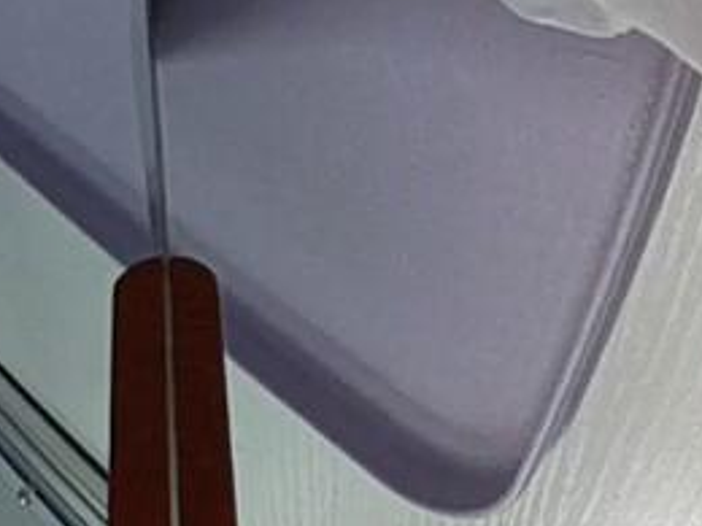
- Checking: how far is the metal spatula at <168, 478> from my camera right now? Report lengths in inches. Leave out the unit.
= 4
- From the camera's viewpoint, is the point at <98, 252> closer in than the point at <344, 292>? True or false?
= false
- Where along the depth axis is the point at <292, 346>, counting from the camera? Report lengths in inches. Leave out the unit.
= 10
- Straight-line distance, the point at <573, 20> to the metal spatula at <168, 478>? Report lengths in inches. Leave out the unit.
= 4
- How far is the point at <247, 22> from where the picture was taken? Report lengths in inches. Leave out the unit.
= 8
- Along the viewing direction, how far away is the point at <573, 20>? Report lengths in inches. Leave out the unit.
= 5
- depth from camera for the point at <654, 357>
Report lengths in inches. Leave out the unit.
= 7
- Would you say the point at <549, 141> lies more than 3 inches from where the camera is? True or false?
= true
